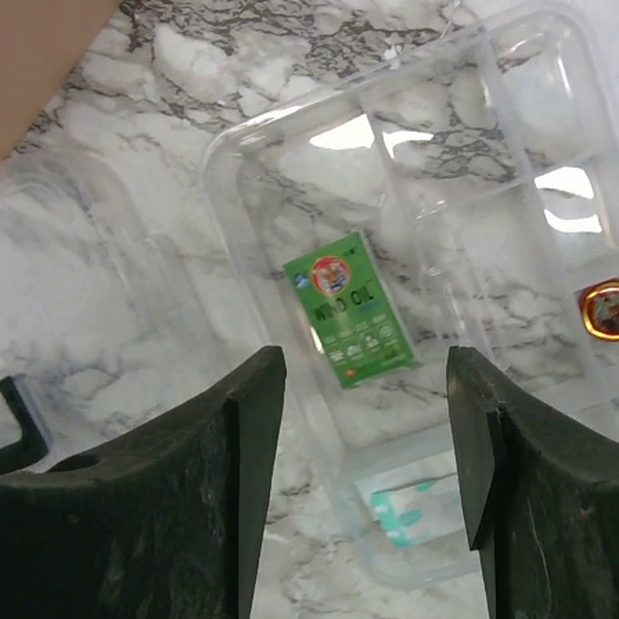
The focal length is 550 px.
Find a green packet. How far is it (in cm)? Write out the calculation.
Pixel: (349, 309)
Endpoints: (321, 247), (377, 375)
Size in the image = sqrt((377 - 321)^2 + (375 - 247)^2) = 140 px
Real size ≈ 5.6 cm
Depth = focal length * real size / size in the image = 550 * 5.6 / 140 = 22.0 cm
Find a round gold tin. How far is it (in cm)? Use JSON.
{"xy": [609, 309], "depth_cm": 22.2}
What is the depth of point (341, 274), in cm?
21.3
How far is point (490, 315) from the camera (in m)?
0.234
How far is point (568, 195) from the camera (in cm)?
22.4
